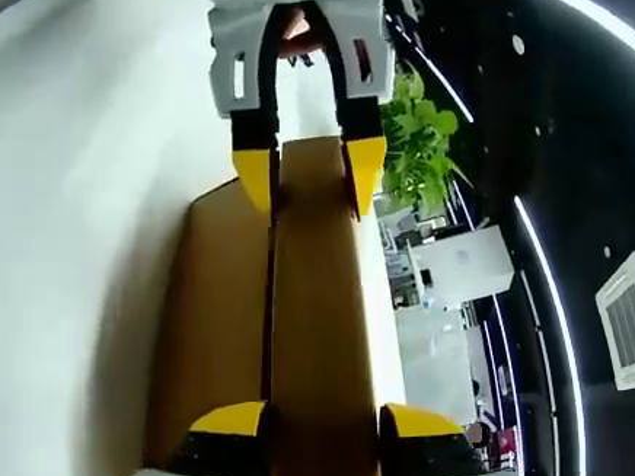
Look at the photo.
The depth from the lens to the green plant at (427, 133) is 0.658 m.
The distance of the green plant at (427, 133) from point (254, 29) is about 0.610 m.
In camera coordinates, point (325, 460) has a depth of 0.088 m.
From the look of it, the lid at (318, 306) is 0.127 m from the camera.
